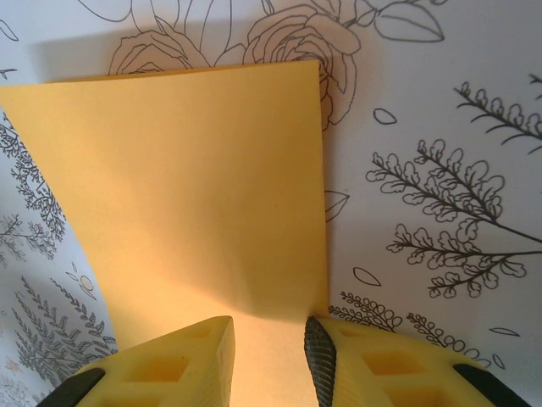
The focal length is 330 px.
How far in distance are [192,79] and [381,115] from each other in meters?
0.044

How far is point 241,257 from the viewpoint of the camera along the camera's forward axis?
0.298 feet

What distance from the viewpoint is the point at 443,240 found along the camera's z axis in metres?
0.067

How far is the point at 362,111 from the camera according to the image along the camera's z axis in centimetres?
6.6

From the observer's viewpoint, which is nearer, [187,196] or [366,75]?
[366,75]

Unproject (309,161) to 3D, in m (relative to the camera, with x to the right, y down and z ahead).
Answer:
(0.008, -0.009, 0.073)

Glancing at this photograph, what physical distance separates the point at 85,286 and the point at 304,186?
0.116 meters

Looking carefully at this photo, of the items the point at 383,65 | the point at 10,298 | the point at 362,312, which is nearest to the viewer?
the point at 383,65

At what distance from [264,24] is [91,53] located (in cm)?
5.6

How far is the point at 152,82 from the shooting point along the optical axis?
3.24 inches

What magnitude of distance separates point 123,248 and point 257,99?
0.245 feet

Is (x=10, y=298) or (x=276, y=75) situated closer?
(x=276, y=75)

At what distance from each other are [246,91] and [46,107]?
72 mm

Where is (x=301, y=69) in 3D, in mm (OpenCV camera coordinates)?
(6, -27, 67)

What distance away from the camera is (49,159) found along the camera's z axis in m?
0.114

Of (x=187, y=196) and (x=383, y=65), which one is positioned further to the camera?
(x=187, y=196)

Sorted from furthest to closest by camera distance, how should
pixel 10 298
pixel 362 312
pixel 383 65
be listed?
pixel 10 298, pixel 362 312, pixel 383 65

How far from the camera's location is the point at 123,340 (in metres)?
0.141

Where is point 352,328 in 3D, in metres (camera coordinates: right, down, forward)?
(0.019, 0.030, 0.080)

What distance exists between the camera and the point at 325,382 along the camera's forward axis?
75 mm

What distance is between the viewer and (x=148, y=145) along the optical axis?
0.090 metres

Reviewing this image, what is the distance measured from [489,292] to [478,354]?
1.6 cm

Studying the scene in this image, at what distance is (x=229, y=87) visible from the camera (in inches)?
2.88
